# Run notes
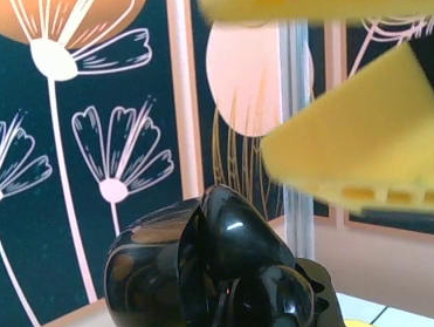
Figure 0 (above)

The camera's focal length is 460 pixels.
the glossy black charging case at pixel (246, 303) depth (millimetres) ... 74
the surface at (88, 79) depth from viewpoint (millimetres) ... 575
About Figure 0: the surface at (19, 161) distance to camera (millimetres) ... 524
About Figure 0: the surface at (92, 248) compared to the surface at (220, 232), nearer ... surface at (220, 232)
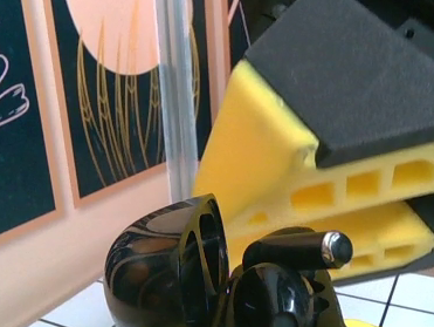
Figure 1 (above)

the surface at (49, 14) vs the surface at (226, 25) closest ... surface at (49, 14)
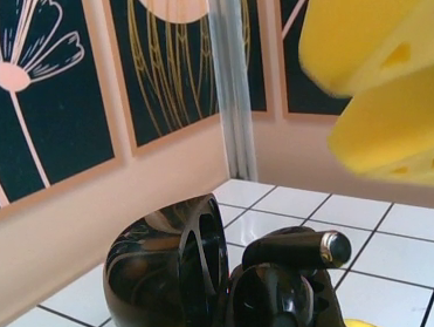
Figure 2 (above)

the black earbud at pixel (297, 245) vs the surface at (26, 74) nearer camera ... black earbud at pixel (297, 245)
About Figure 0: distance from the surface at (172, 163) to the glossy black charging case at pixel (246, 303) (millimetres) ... 607
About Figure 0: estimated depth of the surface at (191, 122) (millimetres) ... 698
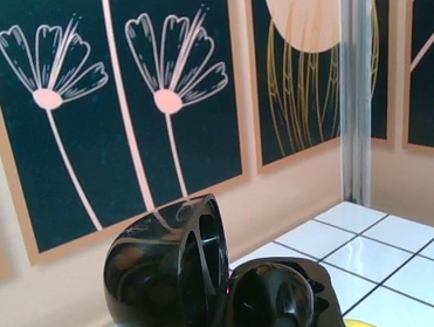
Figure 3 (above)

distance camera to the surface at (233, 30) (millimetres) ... 653
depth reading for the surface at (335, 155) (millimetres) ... 859
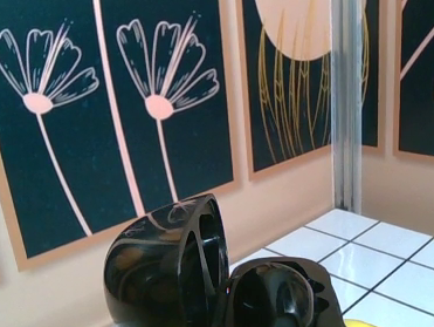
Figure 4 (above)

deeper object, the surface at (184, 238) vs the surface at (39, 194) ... surface at (39, 194)
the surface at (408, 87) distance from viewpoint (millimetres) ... 757
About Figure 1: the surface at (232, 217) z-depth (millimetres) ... 111
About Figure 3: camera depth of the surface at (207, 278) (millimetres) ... 79
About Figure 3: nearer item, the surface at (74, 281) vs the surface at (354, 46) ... surface at (74, 281)
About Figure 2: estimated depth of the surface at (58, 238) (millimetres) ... 605
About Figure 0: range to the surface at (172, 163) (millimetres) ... 677
